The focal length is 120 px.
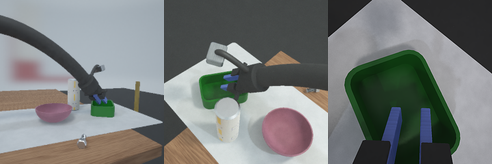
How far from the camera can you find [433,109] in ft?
0.550

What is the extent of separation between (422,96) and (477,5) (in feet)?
4.430

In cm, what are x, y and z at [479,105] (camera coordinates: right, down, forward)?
(11.7, 4.0, 18.6)

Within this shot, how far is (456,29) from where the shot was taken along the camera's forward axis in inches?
38.36

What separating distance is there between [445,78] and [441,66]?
0.071ft

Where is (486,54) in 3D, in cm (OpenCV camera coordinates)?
(69.6, -24.5, 98.7)

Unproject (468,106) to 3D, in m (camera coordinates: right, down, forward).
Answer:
(0.096, 0.040, 0.182)

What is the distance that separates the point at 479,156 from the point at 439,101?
11.9 centimetres

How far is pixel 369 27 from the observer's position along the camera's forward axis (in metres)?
0.176

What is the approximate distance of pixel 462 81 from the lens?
188mm

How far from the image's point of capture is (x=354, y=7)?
2.748 feet

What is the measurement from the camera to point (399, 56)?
0.135m

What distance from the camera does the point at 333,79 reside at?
0.154 meters

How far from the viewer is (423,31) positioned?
0.629 ft

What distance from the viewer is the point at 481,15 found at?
106.2cm

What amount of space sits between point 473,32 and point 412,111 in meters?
1.130

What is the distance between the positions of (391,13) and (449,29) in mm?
919
